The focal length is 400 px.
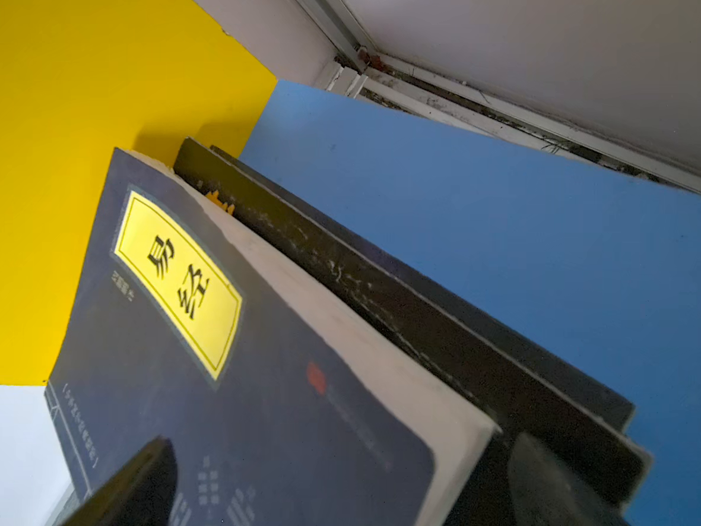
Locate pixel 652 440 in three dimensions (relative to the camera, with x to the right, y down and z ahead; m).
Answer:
(0.084, 0.046, 0.117)

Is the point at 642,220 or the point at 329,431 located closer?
the point at 329,431

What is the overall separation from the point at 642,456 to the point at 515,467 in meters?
0.024

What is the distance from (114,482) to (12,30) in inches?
7.24

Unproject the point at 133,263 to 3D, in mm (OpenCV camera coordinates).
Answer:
(-98, 0, 179)

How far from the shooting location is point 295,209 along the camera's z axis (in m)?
0.154

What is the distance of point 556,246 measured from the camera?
141mm

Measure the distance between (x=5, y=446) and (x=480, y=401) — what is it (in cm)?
56.9

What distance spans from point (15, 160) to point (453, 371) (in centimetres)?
21.0

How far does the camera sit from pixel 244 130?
9.85 inches

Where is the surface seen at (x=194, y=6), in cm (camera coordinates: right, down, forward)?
(-8.5, -13.0, 20.6)

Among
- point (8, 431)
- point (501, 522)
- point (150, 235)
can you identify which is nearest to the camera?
point (501, 522)

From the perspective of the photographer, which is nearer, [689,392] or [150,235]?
[689,392]

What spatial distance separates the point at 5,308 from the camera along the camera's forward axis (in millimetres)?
197

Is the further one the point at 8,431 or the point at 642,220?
the point at 8,431

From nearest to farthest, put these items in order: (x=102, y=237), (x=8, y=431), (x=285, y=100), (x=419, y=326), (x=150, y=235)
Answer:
(x=419, y=326) → (x=150, y=235) → (x=102, y=237) → (x=285, y=100) → (x=8, y=431)

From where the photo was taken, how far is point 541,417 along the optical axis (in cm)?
9.0

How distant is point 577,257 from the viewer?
137mm

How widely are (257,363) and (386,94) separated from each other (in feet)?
1.214

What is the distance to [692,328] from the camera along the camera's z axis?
0.385ft

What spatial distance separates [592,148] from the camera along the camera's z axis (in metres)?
0.311

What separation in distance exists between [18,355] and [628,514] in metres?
0.266

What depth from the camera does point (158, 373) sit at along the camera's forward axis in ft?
0.507
